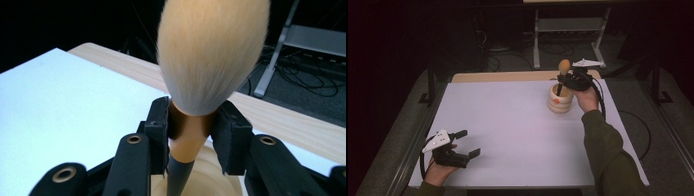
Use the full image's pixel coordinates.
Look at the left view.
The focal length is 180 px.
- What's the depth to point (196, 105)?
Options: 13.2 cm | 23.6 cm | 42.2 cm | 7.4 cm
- 7.4 cm
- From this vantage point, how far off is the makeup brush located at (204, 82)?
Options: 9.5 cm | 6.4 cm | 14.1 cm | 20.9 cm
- 6.4 cm
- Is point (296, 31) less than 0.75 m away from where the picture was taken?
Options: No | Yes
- No
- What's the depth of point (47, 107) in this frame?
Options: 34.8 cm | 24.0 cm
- 34.8 cm
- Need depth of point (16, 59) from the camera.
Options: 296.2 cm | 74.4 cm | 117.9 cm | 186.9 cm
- 74.4 cm
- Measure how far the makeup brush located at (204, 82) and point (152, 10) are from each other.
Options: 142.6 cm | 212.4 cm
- 142.6 cm
